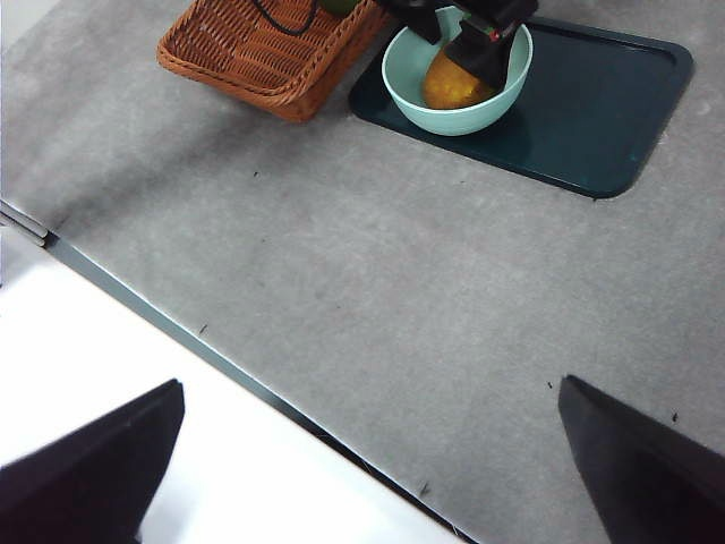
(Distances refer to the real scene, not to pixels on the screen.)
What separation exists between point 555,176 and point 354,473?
26.9 cm

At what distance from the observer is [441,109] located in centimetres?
42.7

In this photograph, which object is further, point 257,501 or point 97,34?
point 97,34

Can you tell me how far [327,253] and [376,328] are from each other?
0.267ft

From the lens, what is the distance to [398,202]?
43.4 cm

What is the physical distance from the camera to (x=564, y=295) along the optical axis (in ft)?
1.195

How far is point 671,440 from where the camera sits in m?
0.090

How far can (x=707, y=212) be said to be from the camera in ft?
1.201

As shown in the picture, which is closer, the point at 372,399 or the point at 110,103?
the point at 372,399

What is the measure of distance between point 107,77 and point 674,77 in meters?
0.598

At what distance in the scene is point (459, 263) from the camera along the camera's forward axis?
39.5 centimetres

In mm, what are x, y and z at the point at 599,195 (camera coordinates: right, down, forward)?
(173, -57, 389)

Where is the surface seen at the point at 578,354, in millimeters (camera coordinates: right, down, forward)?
(139, 56, 344)

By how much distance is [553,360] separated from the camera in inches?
13.62

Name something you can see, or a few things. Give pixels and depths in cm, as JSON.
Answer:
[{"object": "fruit", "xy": [450, 85], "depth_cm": 41.6}, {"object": "bowl", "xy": [453, 113], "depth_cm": 39.1}, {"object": "basket", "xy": [266, 51], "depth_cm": 54.6}, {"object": "desk", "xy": [374, 273], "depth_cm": 40.8}, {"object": "tray", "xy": [600, 113], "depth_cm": 41.9}]

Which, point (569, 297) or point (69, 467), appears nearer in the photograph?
point (69, 467)

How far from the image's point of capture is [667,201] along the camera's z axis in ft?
1.237

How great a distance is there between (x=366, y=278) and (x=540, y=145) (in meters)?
0.180
